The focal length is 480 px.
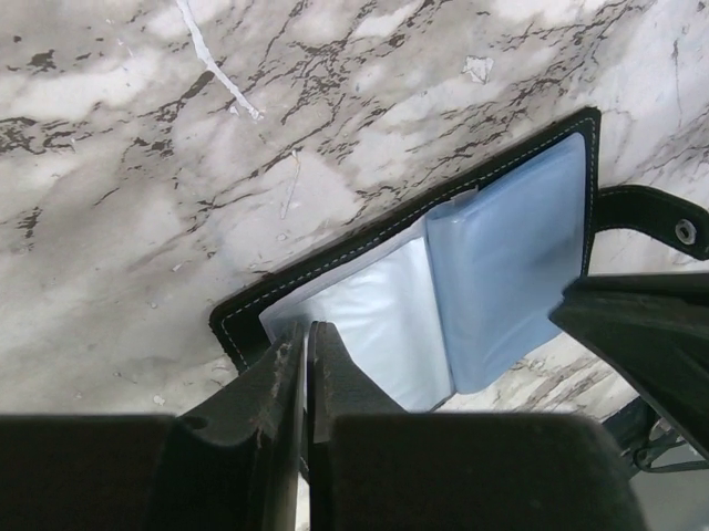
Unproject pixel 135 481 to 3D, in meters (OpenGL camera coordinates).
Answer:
(-0.014, -0.014, -0.030)

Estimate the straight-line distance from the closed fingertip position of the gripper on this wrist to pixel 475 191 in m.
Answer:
0.073

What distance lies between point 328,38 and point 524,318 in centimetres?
13.5

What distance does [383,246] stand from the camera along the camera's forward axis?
6.16 inches

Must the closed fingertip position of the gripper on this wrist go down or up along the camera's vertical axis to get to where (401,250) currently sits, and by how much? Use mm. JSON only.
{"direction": "up", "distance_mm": 26}

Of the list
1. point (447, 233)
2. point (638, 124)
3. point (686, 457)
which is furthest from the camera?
point (686, 457)

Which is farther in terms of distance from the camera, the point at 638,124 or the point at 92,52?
the point at 638,124

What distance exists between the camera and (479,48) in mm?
146

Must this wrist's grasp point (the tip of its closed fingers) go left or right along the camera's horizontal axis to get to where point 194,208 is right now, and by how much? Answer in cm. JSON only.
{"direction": "left", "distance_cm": 2.9}

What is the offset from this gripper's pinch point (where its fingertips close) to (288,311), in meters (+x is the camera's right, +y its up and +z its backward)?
(-0.007, 0.006, -0.002)

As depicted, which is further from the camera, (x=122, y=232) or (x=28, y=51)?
(x=122, y=232)

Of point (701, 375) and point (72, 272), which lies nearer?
point (72, 272)

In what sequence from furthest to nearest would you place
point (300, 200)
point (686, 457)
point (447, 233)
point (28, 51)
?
1. point (686, 457)
2. point (447, 233)
3. point (300, 200)
4. point (28, 51)

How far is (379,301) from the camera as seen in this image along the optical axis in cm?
16.5

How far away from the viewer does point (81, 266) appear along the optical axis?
0.385 feet

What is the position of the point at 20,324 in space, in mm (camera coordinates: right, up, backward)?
(-84, -15, -116)

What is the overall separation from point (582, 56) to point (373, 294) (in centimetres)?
10.9

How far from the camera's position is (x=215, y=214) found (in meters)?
0.129

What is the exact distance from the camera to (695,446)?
16.2cm

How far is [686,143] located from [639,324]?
0.386 ft

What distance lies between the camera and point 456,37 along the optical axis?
0.140 metres

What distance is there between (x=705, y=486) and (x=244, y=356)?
667mm

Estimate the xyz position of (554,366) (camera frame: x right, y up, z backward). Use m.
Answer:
(0.109, -0.055, -0.265)

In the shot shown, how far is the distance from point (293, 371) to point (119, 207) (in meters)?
0.059

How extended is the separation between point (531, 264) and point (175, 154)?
13.5cm

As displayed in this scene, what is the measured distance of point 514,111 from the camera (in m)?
0.165

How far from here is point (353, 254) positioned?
152mm
